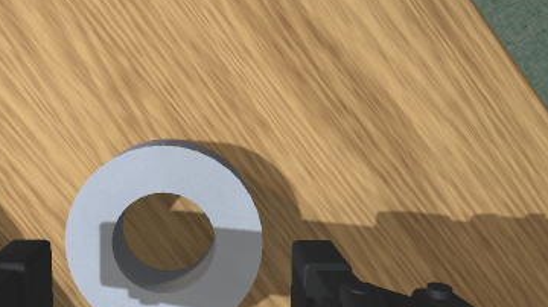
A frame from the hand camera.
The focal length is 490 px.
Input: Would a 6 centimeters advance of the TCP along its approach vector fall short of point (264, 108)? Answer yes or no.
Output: no
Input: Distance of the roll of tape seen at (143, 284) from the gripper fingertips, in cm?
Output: 3.1 centimeters
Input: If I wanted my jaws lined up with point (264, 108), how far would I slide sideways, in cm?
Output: 2.8 centimeters right
